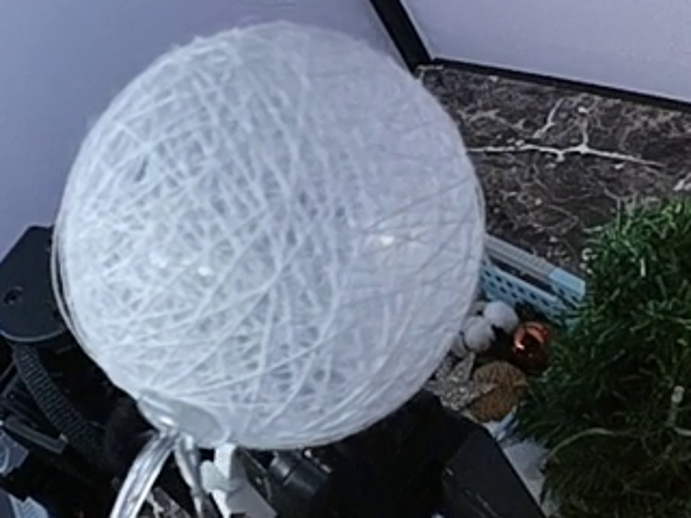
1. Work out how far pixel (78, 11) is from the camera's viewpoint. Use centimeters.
81.7cm.
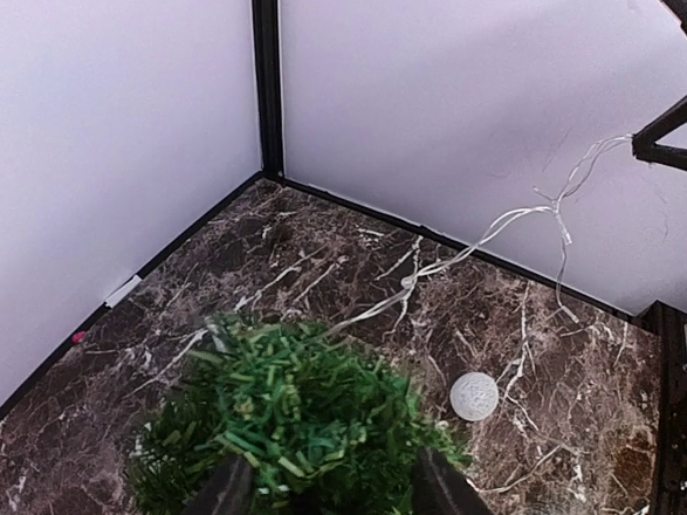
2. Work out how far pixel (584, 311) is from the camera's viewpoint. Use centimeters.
49.8cm.
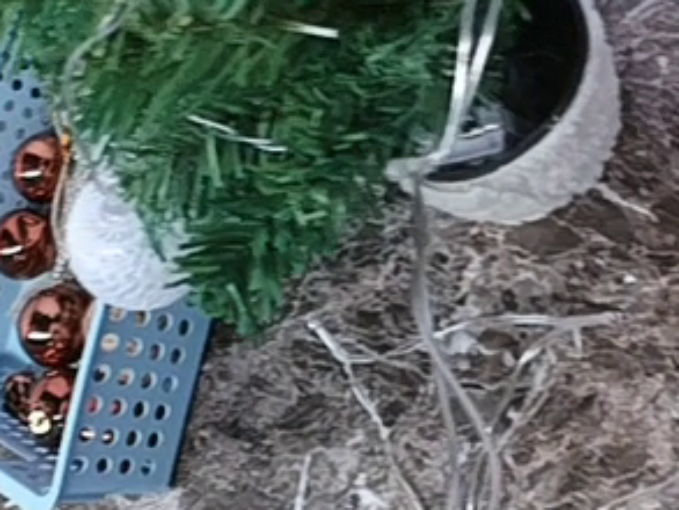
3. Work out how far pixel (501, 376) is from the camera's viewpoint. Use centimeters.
32.0cm.
